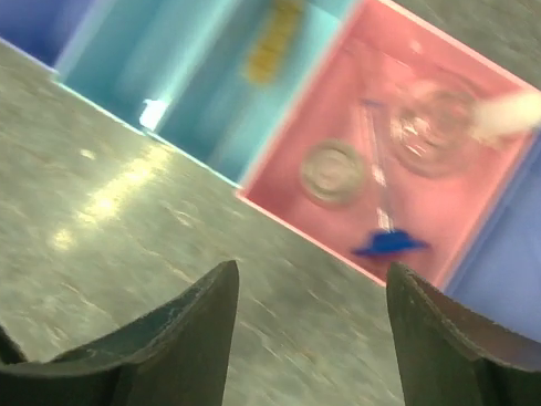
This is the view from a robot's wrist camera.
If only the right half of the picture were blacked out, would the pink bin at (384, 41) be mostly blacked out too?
yes
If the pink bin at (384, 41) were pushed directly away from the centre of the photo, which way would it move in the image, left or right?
right
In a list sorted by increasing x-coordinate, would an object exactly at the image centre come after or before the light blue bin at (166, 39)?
after
